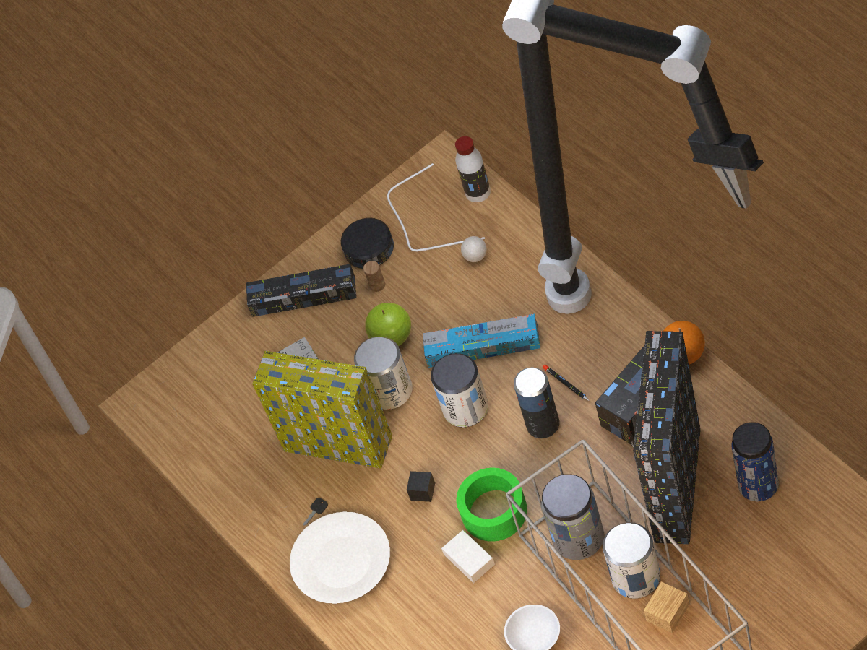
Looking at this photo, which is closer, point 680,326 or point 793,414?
point 680,326

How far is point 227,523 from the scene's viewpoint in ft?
12.44

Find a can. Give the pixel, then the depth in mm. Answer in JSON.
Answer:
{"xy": [631, 560], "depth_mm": 3502}

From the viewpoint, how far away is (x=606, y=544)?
352.3 centimetres

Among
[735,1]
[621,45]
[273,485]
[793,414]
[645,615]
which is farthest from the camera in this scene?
[735,1]

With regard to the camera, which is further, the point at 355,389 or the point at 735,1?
the point at 735,1

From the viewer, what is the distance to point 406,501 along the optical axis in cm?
375.4

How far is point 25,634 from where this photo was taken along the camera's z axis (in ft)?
14.77

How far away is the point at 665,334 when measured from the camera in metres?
3.50

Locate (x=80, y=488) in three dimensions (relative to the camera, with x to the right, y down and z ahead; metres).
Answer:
(-0.682, 0.316, 4.657)

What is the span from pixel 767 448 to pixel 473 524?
464 mm

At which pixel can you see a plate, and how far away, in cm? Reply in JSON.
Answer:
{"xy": [339, 557], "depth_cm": 371.7}

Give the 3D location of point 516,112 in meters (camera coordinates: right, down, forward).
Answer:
(0.170, -0.438, 4.963)

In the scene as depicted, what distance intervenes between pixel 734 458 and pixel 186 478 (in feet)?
2.92

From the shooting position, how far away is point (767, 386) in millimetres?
4497

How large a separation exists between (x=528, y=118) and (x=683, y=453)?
0.54 metres

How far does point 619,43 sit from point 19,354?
193.7cm

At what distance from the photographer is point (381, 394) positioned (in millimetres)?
3810

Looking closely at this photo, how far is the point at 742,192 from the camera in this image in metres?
3.49
